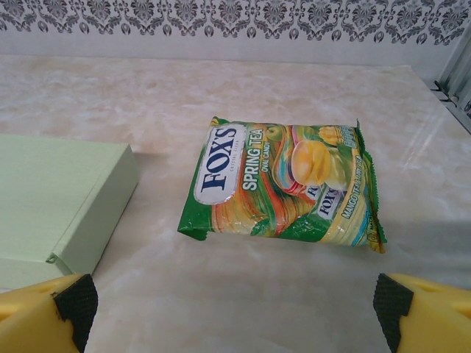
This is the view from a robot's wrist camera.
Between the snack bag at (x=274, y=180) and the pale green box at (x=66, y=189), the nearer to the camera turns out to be the pale green box.
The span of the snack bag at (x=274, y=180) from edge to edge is 143 millimetres.
